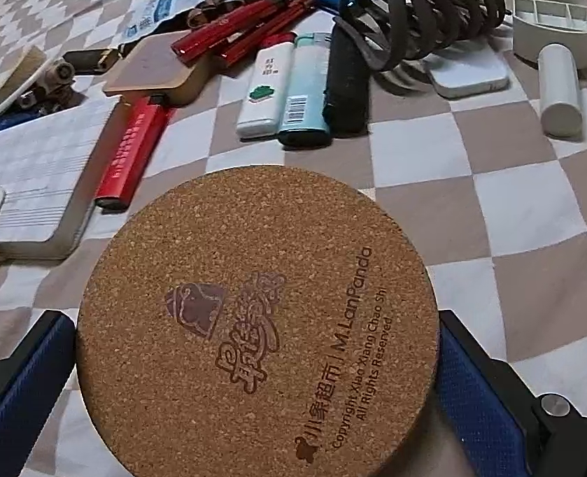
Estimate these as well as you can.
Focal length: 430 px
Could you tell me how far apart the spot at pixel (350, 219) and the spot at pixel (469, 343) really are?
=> 45 mm.
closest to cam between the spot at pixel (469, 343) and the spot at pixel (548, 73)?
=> The spot at pixel (469, 343).
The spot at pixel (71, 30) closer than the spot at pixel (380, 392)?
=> No.
